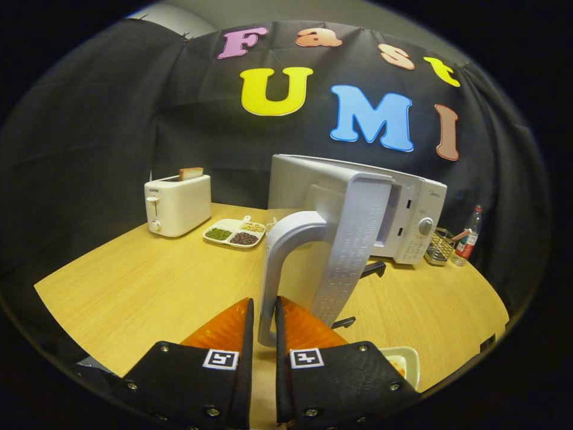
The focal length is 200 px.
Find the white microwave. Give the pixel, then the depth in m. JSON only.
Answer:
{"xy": [410, 215], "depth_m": 0.376}

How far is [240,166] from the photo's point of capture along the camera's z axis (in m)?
0.739

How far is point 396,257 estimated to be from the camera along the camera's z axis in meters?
0.412

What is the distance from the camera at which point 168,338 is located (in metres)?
0.176

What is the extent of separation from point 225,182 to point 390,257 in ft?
2.191

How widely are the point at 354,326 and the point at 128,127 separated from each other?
1.013 metres

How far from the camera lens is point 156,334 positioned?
0.176m

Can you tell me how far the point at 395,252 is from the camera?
42.2cm

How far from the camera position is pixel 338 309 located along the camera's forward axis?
13.1 cm

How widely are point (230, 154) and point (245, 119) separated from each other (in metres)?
0.182

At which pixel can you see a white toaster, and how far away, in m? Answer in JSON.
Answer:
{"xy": [177, 206], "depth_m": 0.420}

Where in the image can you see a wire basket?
(439,247)

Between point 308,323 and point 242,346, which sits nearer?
point 242,346

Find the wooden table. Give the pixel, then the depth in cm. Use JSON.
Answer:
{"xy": [142, 286], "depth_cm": 26.2}

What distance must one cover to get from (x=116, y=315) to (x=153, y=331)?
8.2 cm

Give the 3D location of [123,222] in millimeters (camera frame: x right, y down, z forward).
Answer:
(-696, 29, 628)

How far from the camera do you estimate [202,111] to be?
0.670 m

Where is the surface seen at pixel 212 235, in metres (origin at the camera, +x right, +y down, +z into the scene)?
(-0.192, 0.059, 0.482)

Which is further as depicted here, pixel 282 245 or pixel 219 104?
pixel 219 104

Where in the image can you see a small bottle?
[469,236]

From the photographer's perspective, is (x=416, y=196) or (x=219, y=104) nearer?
(x=416, y=196)

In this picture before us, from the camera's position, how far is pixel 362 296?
0.310m
